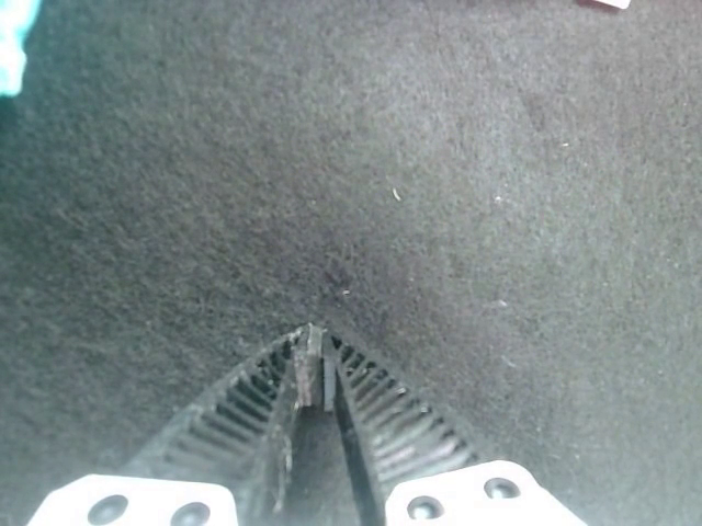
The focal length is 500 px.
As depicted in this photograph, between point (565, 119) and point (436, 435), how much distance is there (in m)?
0.086

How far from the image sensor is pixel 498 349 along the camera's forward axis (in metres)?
0.123

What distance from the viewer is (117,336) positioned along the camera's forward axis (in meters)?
0.112

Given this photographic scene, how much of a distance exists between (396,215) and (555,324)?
0.161ft

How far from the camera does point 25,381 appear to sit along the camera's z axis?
0.109m

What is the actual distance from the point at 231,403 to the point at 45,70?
0.082m

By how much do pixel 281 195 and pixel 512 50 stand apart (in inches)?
2.69

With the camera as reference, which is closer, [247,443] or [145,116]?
[247,443]

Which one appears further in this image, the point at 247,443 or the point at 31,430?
the point at 31,430

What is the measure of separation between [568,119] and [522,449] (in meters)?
0.084

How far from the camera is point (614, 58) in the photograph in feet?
0.422

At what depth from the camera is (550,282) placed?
4.95 inches

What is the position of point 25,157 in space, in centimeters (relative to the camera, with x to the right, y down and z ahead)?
(-6.9, -2.1, 10.8)

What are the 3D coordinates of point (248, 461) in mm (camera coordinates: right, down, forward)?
(-16, 34, 82)

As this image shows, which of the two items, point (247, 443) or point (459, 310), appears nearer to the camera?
point (247, 443)

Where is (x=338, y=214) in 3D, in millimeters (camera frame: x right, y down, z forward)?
(-2, -10, 118)

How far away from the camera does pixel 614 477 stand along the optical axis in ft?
0.420

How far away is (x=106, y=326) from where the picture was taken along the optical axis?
0.365 ft

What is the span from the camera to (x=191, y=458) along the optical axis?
0.267 feet

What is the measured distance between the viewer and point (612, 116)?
12.8cm

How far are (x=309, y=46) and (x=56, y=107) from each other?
0.058 meters
